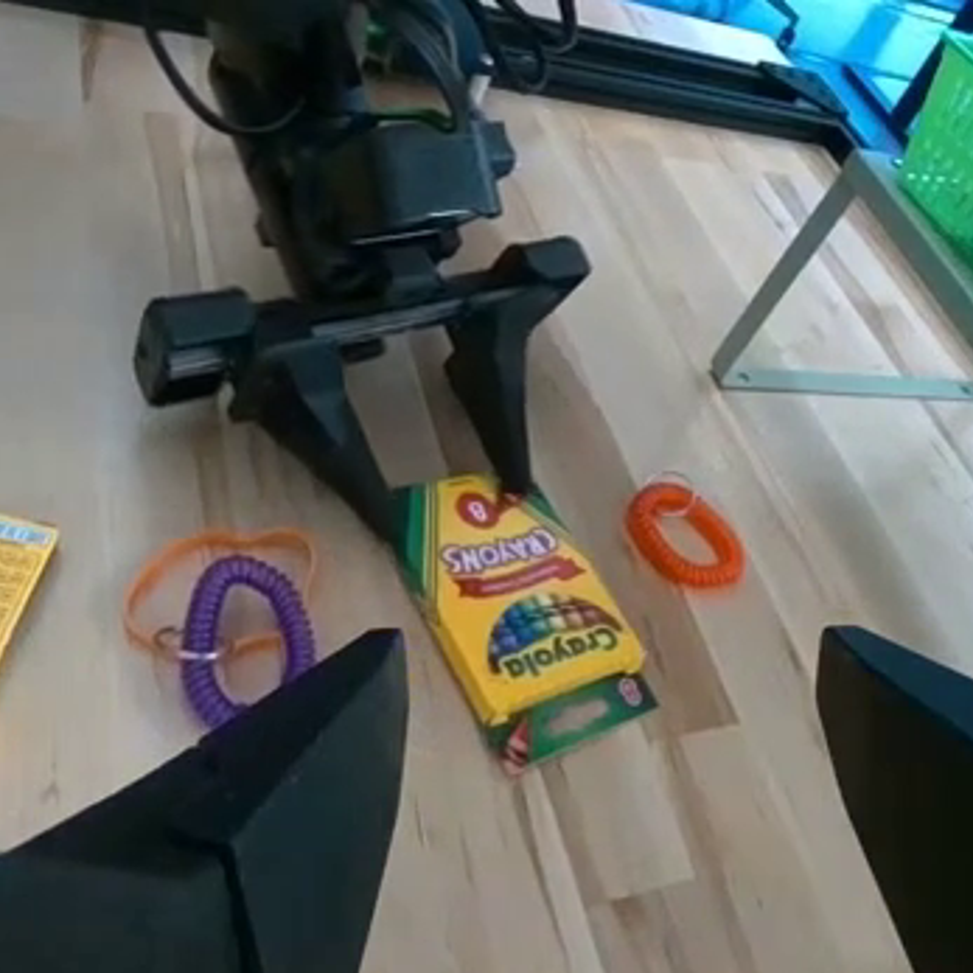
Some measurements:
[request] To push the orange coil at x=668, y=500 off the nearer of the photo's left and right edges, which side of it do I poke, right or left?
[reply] left
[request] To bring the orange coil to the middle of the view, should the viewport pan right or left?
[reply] right
